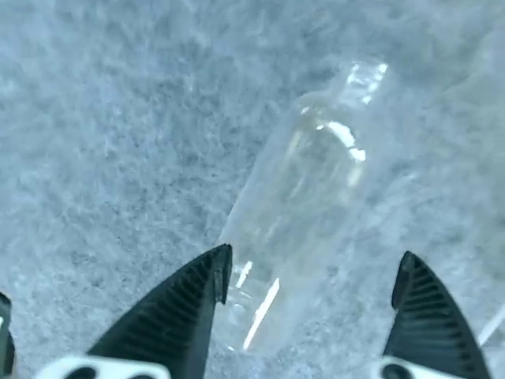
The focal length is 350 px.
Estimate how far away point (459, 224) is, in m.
0.152
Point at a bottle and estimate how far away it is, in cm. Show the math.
Pixel: (301, 197)
Endpoints: (222, 342), (375, 61)
Apparent size = √((375 − 222)² + (342 − 61)²) = 320 px
Real size ≈ 13.9 cm
Depth = focal length × real size ÷ apparent size = 350 × 13.9 ÷ 320 = 15.2 cm
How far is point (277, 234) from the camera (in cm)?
15.4
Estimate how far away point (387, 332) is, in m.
0.162
